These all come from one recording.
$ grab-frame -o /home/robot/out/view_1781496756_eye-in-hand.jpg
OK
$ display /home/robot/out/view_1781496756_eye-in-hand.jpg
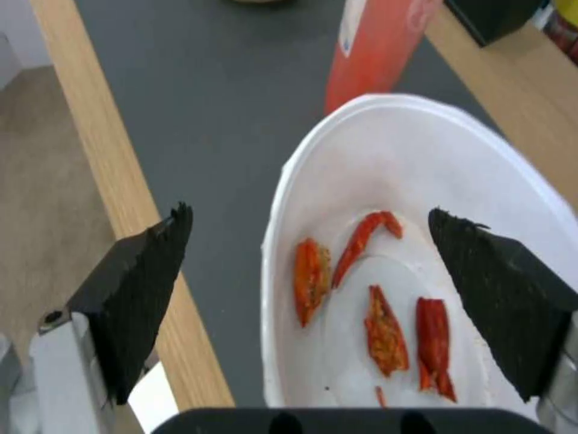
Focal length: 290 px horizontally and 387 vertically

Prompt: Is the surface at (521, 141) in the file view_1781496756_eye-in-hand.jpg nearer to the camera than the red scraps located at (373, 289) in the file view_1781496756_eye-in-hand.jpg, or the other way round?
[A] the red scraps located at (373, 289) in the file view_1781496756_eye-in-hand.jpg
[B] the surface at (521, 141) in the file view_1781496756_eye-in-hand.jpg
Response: A

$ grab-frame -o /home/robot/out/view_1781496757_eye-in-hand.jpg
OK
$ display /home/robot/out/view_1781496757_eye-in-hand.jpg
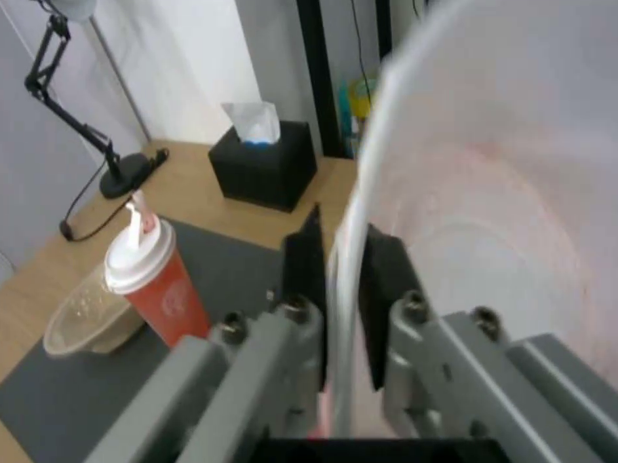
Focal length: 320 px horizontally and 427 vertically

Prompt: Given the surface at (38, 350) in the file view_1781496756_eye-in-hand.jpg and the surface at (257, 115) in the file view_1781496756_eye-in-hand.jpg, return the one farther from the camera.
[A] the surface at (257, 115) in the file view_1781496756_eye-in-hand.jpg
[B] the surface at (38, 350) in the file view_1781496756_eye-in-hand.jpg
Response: A

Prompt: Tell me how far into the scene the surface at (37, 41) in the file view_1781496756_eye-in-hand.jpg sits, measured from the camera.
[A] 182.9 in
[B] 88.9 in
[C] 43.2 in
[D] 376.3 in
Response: C

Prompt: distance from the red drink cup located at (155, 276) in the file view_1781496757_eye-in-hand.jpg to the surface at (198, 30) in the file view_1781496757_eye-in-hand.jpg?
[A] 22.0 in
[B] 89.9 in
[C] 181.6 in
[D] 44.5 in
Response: A

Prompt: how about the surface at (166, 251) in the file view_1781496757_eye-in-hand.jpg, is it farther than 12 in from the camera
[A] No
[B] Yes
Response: B

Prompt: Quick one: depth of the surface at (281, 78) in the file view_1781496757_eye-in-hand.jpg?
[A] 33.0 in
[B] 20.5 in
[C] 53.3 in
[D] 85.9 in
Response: A

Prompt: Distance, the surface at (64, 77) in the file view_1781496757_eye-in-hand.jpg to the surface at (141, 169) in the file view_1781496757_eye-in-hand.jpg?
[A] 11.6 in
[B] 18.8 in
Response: B

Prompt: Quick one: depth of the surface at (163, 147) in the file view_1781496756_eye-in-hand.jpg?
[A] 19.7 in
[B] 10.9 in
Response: B

